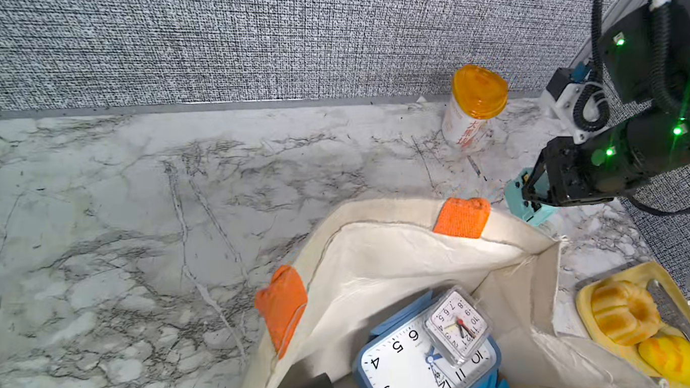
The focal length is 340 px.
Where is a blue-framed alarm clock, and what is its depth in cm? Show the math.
Position in the image: (432, 357)
Edge pixels: (357, 380), (500, 351)
Apparent span = √((500 − 357)² + (380 − 351)²) = 146 px
True span ≈ 15.9 cm
Distance = focal length × true span ÷ apparent span = 340 × 15.9 ÷ 146 = 37.0 cm
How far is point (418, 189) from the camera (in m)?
0.543
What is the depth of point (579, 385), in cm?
28.1
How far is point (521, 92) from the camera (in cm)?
73.2
